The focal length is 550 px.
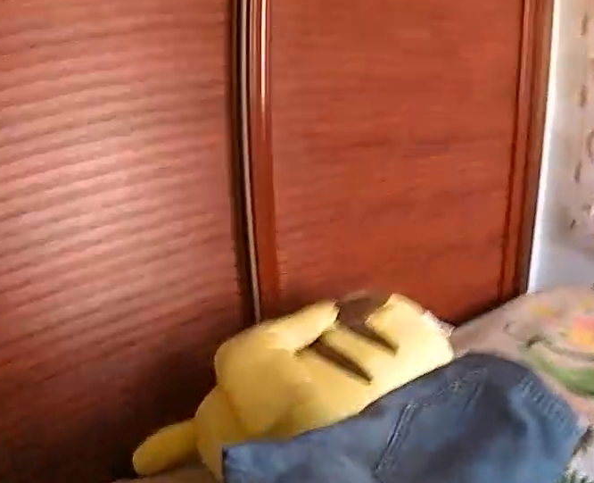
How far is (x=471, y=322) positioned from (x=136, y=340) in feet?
2.520

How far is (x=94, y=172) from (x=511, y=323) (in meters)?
0.931

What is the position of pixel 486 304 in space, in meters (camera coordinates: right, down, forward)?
(0.452, 0.145, 1.311)

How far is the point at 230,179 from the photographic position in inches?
33.26

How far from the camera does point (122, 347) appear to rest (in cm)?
80.2

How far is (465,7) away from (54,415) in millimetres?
1003

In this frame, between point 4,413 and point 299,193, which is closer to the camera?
point 4,413

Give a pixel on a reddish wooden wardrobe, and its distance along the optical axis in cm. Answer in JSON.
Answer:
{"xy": [74, 127], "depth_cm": 69.0}

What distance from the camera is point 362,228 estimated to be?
1037 millimetres

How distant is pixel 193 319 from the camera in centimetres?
86.0

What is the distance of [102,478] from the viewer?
0.813 meters

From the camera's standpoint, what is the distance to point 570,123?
81.87 inches

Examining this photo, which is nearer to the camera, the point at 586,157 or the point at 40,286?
the point at 40,286

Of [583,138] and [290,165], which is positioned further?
[583,138]

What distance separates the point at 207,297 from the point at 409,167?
0.456 metres

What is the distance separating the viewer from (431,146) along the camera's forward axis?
1.080 m

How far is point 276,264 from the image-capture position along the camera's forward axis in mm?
947

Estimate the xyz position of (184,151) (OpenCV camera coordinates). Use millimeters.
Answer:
(-159, -130, 790)
